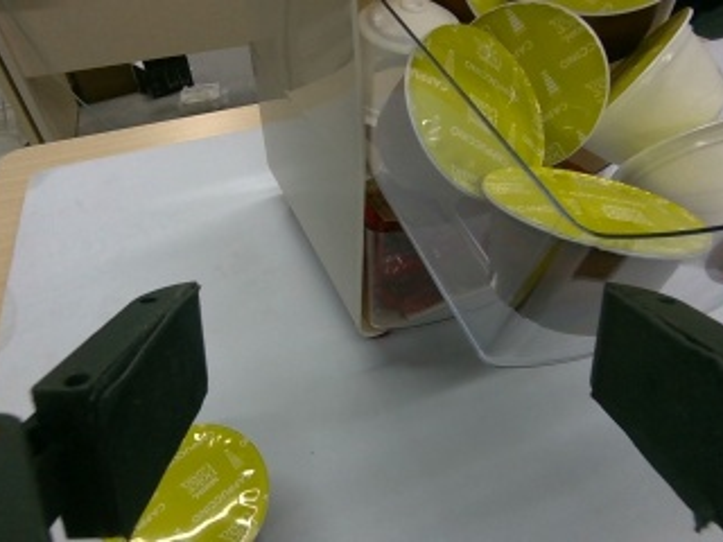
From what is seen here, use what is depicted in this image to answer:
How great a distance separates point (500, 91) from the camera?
145 millimetres

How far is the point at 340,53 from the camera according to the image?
0.492ft

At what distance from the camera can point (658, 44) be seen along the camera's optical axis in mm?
153

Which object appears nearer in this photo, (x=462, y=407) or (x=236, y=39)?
(x=462, y=407)

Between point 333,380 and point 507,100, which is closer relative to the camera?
point 507,100

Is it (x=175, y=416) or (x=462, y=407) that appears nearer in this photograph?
(x=175, y=416)

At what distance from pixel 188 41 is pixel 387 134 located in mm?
1508

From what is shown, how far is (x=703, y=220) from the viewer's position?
13.1 cm

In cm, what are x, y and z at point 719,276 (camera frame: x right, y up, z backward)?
(8.5, -0.1, -11.6)

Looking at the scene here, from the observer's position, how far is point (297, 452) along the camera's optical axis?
0.204 m

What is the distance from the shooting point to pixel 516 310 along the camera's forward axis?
126mm

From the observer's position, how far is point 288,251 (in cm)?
29.6

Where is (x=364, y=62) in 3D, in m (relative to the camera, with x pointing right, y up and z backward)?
(0.001, 0.061, -0.143)

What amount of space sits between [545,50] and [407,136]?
0.053m

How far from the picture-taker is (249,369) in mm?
235

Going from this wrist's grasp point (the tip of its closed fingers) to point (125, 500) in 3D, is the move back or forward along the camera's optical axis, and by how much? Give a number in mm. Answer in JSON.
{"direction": "back", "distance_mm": 45}

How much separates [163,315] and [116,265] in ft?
0.773

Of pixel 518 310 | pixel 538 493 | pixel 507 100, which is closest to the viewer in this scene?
pixel 518 310

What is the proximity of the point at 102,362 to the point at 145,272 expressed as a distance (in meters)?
0.234

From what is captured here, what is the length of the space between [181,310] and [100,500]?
0.032m

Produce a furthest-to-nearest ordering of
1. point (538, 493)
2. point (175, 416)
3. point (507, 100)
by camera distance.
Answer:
point (538, 493)
point (507, 100)
point (175, 416)

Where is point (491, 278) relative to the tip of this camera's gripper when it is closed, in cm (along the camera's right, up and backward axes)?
(2.5, 0.4, -1.7)

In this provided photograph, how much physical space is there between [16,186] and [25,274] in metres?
0.151

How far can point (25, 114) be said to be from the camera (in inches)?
55.48

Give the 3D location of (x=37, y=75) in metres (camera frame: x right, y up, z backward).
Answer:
(-0.915, 0.552, -1.359)

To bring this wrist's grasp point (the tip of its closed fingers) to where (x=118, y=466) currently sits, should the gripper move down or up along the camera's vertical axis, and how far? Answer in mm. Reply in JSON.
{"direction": "down", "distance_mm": 20}

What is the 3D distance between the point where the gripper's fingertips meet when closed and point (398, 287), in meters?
0.100
